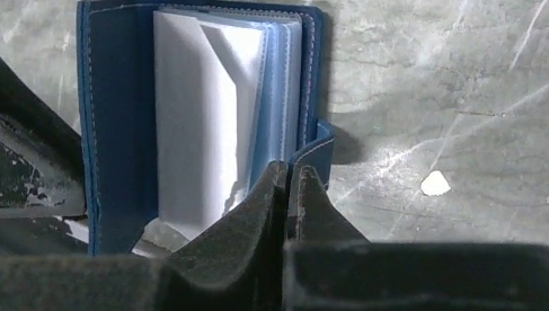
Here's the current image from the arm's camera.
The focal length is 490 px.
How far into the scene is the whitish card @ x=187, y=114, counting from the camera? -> 7.7 inches.
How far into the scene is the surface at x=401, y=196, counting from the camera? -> 7.3 inches.
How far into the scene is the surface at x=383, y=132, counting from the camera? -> 7.2 inches.
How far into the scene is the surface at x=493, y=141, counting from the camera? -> 6.4 inches.
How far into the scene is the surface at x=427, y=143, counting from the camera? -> 6.9 inches.
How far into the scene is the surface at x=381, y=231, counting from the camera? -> 7.7 inches.
